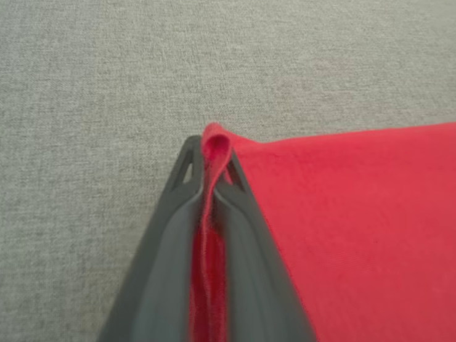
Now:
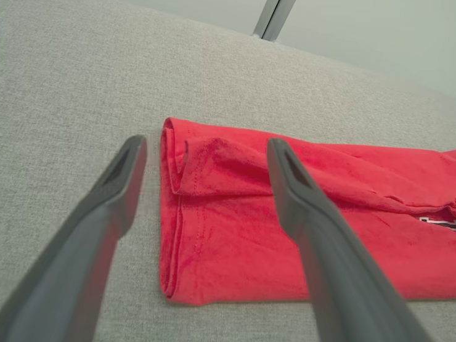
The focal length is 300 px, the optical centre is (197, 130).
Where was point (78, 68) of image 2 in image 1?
out of view
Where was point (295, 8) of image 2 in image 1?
out of view
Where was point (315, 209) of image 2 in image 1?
on the gripper
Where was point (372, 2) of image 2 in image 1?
out of view
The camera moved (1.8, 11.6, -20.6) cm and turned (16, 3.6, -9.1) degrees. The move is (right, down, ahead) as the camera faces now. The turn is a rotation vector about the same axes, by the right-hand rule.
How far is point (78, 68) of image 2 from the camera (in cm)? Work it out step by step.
Match in image 1: out of view, so can't triangulate
Depth by eye ≈ 28.4 cm
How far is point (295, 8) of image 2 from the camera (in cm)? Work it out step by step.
Match in image 1: out of view, so can't triangulate
Depth by eye ≈ 81.8 cm
